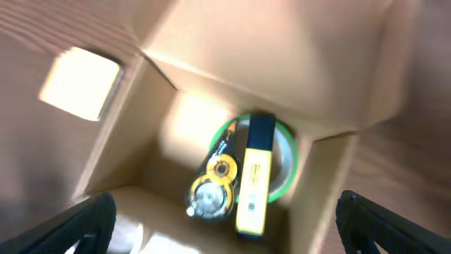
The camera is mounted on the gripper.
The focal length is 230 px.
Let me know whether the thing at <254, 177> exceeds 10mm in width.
Yes

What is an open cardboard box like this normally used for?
Storing or shipping things.

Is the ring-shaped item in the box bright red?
No, it's green.

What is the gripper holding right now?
Nothing; its fingers are open.

